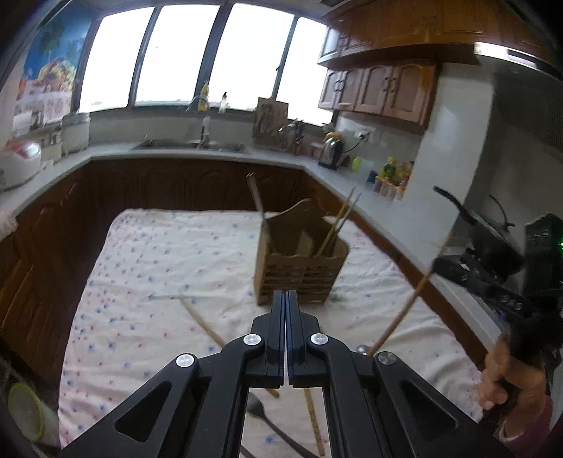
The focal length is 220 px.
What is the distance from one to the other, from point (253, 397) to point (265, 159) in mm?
1363

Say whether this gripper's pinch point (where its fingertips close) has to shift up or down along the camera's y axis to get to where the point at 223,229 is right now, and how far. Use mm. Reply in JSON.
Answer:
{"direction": "up", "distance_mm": 73}

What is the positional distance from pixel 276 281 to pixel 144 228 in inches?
16.44

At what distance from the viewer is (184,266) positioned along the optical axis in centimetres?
45.5

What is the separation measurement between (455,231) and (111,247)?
4.501 ft

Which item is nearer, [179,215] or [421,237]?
[179,215]

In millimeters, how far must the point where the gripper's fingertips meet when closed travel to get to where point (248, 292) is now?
328

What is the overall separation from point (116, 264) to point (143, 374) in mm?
280

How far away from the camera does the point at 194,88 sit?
1350mm

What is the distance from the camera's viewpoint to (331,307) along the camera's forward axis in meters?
0.46

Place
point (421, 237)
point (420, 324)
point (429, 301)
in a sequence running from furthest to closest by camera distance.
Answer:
1. point (421, 237)
2. point (429, 301)
3. point (420, 324)

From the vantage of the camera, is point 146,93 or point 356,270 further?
point 146,93

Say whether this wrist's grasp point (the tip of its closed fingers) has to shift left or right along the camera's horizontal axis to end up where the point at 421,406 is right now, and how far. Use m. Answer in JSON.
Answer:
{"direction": "right", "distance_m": 0.049}

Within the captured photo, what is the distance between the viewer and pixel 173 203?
4.265 ft

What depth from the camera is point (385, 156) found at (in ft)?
4.98

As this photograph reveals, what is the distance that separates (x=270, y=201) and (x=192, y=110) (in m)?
1.00

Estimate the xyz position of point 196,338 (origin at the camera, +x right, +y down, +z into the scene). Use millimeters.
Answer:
(-145, 158, 322)

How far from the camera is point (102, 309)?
29.4 cm

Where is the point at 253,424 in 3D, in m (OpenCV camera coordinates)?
(-0.040, 0.246, 0.223)

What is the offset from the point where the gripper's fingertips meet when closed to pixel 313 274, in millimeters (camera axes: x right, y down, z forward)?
(57, 24, 284)

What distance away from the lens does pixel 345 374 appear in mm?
63

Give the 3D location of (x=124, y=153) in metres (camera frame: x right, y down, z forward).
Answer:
(-1.000, -0.565, 1.026)

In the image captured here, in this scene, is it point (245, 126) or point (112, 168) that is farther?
point (245, 126)

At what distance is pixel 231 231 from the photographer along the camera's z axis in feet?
2.01

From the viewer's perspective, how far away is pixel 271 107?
1587mm

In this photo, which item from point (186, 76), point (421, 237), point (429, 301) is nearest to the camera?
point (429, 301)

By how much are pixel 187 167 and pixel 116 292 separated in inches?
41.74
